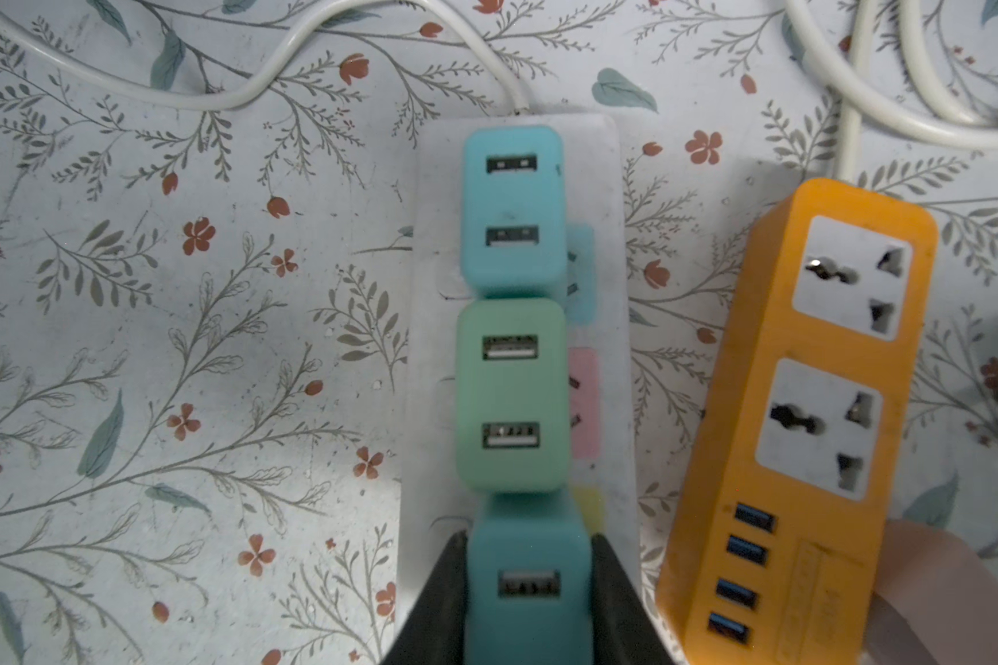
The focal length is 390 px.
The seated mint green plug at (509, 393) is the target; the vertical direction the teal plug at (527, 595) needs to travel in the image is up.
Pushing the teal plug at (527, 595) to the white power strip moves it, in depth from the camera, farther
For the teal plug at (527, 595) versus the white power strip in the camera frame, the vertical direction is down.
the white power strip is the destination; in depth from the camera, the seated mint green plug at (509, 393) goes farther
